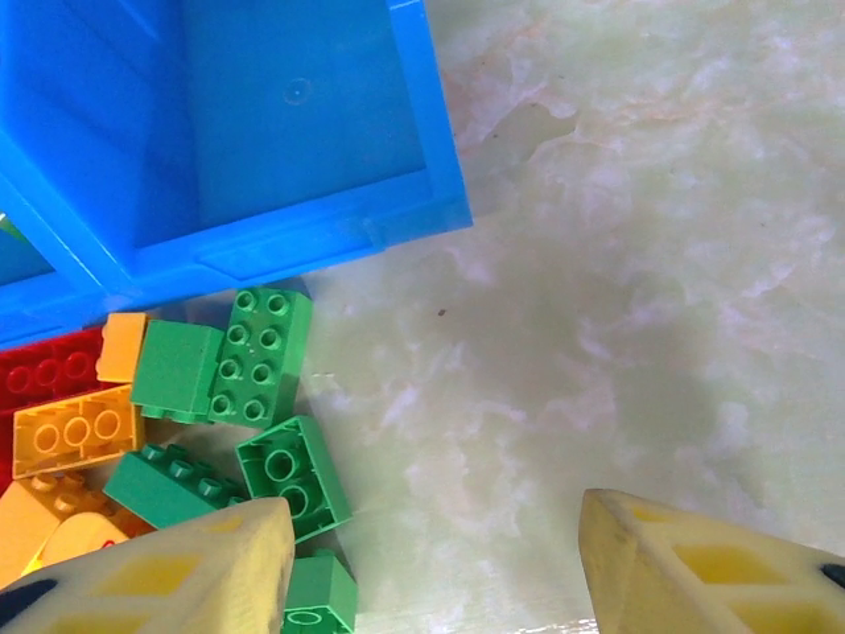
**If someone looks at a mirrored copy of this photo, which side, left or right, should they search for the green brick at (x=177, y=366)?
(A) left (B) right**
B

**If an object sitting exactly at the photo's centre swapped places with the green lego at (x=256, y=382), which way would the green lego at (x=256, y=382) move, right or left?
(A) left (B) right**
B

